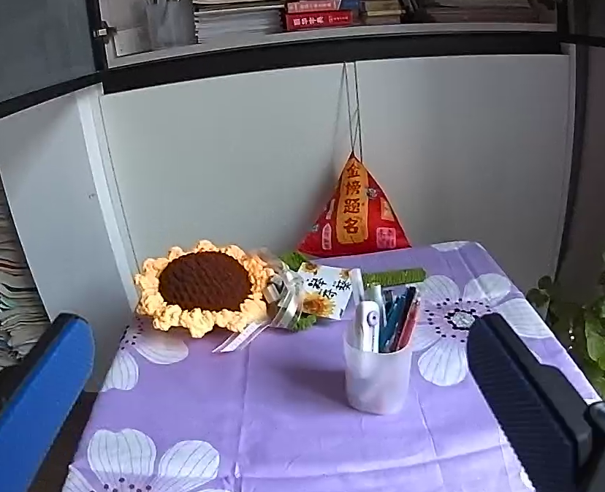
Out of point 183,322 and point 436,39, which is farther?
point 436,39

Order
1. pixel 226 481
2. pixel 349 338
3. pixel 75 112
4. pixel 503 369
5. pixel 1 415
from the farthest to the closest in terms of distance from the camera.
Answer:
pixel 75 112 → pixel 349 338 → pixel 226 481 → pixel 503 369 → pixel 1 415

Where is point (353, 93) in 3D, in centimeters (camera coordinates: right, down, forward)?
(10.3, -30.2, 85.2)

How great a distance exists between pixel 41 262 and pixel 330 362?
2.392ft

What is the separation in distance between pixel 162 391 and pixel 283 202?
52.5 centimetres

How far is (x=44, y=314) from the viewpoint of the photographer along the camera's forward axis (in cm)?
107.1

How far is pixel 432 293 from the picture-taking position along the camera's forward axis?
65.6 centimetres

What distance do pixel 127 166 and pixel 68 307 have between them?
379mm

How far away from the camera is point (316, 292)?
64.4 cm

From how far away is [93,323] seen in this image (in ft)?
3.23

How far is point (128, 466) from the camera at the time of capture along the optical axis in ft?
1.35

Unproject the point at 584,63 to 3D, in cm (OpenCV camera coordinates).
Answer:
(68.7, -41.2, 85.4)

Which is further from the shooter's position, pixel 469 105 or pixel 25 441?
pixel 469 105

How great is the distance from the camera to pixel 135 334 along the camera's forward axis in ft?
2.05

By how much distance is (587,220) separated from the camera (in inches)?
38.96

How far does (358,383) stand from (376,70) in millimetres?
628

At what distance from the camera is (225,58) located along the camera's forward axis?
2.684 feet

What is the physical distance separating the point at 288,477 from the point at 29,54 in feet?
2.26

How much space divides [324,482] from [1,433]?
0.39m

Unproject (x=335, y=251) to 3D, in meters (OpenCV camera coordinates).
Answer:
(0.061, 0.010, 0.840)

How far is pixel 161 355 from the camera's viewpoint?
582 mm

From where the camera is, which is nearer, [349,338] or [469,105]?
[349,338]

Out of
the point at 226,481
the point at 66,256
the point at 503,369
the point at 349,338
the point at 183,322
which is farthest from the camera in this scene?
the point at 66,256
